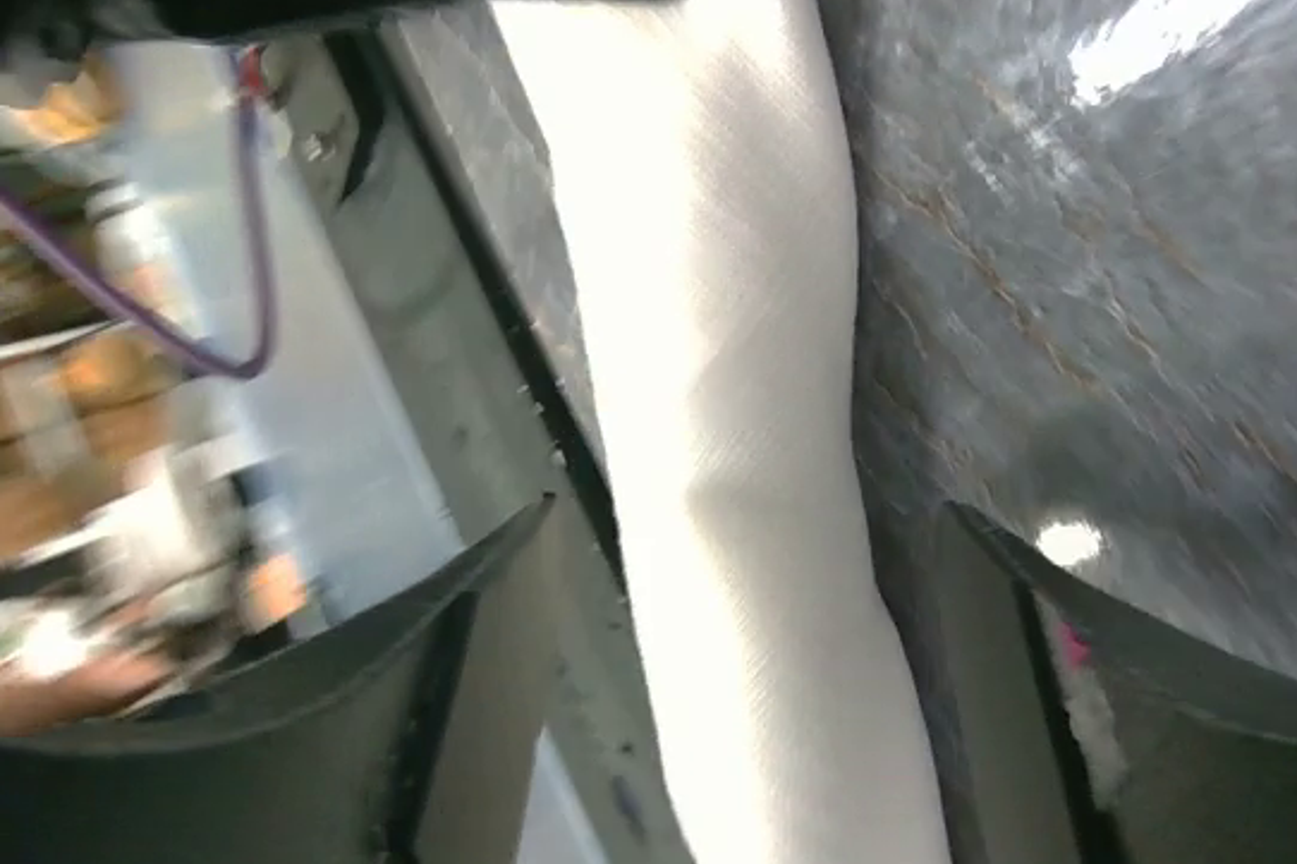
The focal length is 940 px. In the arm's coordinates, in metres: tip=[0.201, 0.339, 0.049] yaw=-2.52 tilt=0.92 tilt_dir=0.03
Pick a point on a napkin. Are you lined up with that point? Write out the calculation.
Napkin: at (743, 369)
Going straight down, the gripper lands at: (913, 445)
Offset right in the picture ~ -0.015 m
Offset up in the picture ~ 0.019 m
Picture right, in the arm's axes = (cos(yaw), sin(yaw)) = (cos(-2.52), sin(-2.52)) = (-0.813, -0.582)
Picture up, in the arm's axes = (-sin(yaw), cos(yaw)) = (0.582, -0.813)
Move = offset right * picture right + offset up * picture up = -0.015 * (-0.813, -0.582) + 0.019 * (0.582, -0.813) = (0.023, -0.007) m
Target = tip + move = (0.201, 0.339) + (0.023, -0.007) = (0.224, 0.332) m
Length of the move = sqrt(0.023**2 + (-0.007)**2) = 0.024 m
Lined up (within 0.02 m)? 0.024 >= 0.02, so no
